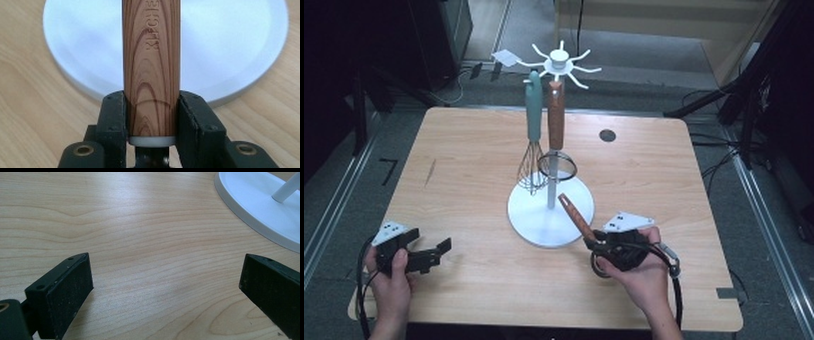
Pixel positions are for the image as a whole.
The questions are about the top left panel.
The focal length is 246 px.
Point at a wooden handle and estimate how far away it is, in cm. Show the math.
Position in the image: (150, 42)
Opposite edges: (123, 57), (179, 57)
Span in the image = 179 − 123 = 56 px
Physical span ≈ 2.3 cm
Depth = focal length × physical span / span in the image = 246 × 2.3 / 56 = 10.1 cm
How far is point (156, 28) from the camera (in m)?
0.095
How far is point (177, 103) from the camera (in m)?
0.100
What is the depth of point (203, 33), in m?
0.194
